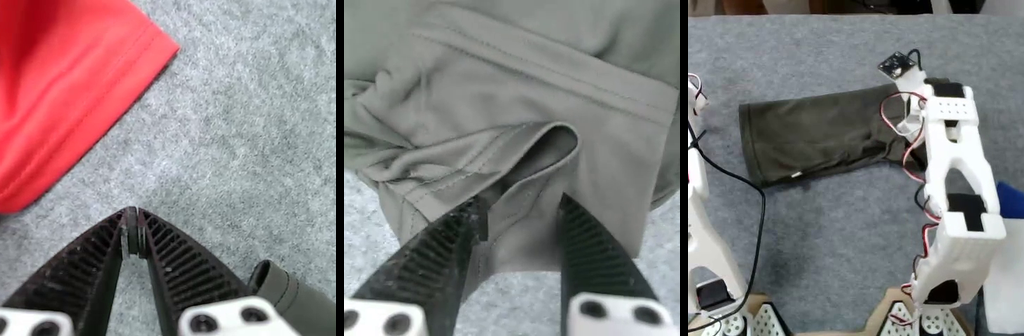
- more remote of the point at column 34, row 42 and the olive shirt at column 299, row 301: the olive shirt at column 299, row 301
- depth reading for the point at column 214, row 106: 17 centimetres
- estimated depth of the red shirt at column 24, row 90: 14 centimetres
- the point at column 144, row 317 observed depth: 16 centimetres
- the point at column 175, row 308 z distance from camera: 8 centimetres
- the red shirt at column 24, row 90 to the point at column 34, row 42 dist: 2 centimetres
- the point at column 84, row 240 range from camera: 11 centimetres
